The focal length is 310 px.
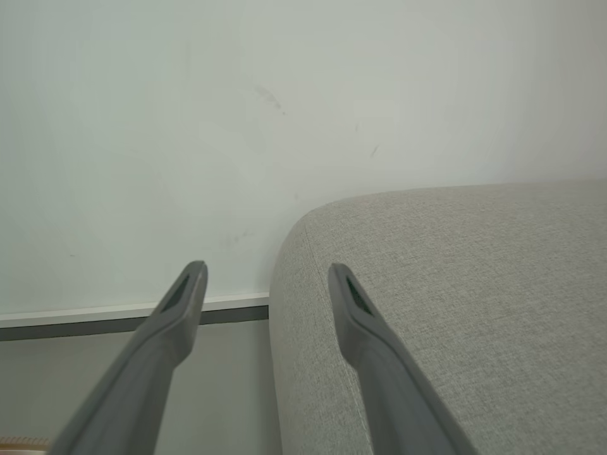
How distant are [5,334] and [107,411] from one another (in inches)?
30.29

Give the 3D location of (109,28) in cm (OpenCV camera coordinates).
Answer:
(-23.3, -24.0, 35.5)

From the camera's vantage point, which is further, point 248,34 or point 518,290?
point 248,34

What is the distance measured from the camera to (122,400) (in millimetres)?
54

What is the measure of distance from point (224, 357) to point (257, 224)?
264 mm

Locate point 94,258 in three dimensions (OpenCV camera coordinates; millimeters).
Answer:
(-370, 54, 498)

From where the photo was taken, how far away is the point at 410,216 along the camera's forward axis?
1.033 feet

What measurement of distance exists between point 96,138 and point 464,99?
53.8cm

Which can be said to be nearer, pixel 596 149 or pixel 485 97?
pixel 485 97

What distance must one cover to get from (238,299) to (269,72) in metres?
0.403

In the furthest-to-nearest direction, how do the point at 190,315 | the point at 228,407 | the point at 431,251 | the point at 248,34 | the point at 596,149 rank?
the point at 596,149
the point at 228,407
the point at 248,34
the point at 431,251
the point at 190,315

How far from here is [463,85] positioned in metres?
0.483

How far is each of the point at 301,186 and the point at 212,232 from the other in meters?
0.172

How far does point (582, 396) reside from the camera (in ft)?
0.502

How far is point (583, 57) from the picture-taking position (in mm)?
495

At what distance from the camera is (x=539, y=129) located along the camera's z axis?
0.542m

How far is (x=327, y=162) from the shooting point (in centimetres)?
50.1

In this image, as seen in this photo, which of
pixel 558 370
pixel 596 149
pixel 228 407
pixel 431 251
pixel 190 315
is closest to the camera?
pixel 190 315

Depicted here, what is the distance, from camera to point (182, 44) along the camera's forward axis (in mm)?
381

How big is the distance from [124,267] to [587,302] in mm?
598

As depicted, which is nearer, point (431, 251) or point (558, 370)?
point (558, 370)

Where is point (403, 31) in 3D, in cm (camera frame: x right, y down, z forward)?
(12.7, -25.5, 43.0)

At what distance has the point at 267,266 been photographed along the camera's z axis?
578 millimetres
